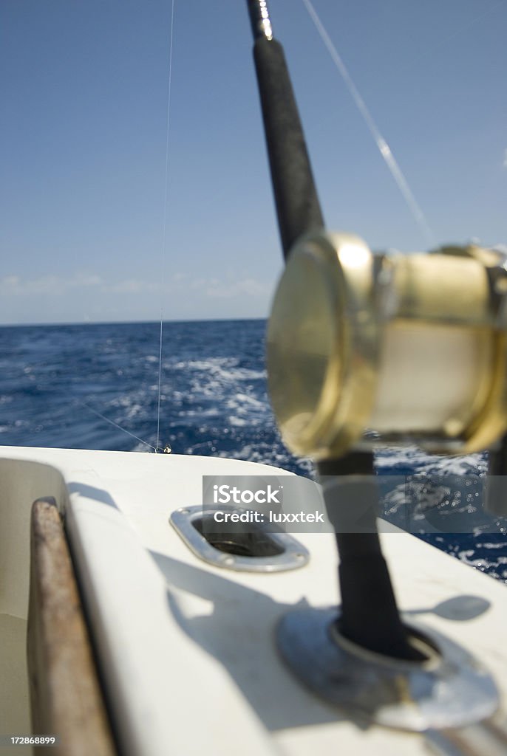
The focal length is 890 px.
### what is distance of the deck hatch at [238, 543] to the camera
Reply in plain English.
117.3 cm.

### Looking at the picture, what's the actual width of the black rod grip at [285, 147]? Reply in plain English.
About 4.1 cm, judging by the image.

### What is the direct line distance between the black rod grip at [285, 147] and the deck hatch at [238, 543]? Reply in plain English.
Close to 52.0 cm.

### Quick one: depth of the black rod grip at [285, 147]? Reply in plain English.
That's 95.0 cm.

